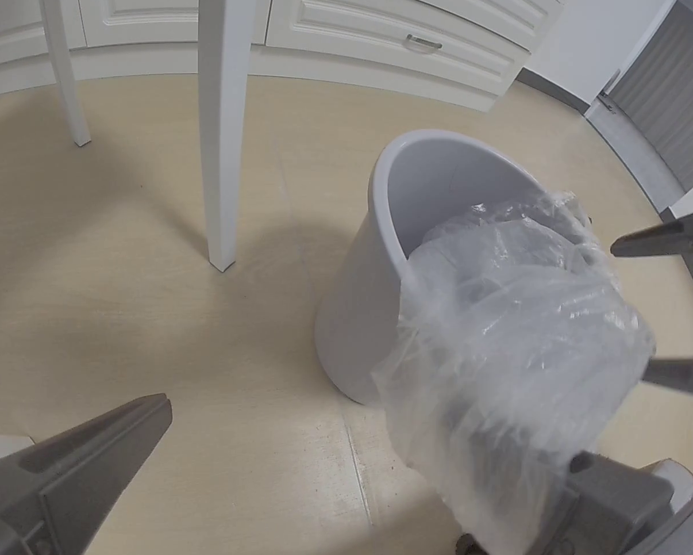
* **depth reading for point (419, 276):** 14.8 cm.
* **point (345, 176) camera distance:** 52.8 cm.
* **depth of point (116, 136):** 40.1 cm.
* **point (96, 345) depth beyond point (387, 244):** 11.0 cm.
